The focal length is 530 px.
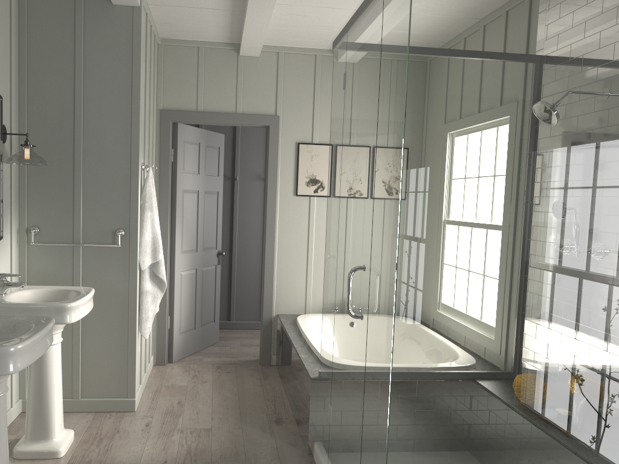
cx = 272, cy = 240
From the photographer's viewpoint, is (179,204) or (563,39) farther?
(179,204)

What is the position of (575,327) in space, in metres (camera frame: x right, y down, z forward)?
(1.09, 0.31, 1.92)

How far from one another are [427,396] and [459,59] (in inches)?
46.0

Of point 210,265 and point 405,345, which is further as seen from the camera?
point 210,265

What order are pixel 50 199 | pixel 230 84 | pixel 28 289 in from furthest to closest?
pixel 230 84
pixel 50 199
pixel 28 289

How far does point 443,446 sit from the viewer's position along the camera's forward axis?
1.91m

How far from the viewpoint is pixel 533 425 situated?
1936mm

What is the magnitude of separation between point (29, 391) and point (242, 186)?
11.3 ft

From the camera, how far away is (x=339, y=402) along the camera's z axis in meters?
2.60

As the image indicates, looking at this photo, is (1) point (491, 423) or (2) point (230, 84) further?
(2) point (230, 84)

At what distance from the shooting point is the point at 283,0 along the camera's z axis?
139 inches

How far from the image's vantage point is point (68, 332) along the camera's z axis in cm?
356

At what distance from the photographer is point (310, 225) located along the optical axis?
471 centimetres

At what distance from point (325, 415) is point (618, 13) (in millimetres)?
2230

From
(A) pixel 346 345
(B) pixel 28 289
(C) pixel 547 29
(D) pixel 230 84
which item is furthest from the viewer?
(D) pixel 230 84

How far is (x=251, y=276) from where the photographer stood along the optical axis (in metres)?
6.02

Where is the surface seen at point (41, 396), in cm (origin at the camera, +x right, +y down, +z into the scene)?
(-129, 87, 297)

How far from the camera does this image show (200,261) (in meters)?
5.04

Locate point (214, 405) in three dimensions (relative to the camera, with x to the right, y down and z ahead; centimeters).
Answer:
(-41, 118, 380)

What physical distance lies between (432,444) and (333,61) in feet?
6.60

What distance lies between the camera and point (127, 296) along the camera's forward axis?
141 inches

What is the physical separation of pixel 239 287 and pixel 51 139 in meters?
3.01

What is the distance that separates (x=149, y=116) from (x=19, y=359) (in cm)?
242
